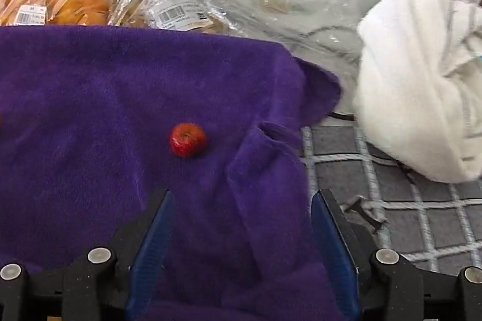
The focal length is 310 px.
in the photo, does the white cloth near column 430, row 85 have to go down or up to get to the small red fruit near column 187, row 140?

down

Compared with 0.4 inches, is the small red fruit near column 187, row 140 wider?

yep

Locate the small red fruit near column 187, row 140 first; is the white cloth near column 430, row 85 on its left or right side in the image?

right

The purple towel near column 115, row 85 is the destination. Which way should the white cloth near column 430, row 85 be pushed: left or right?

left

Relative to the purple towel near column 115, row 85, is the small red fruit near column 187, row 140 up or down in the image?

down

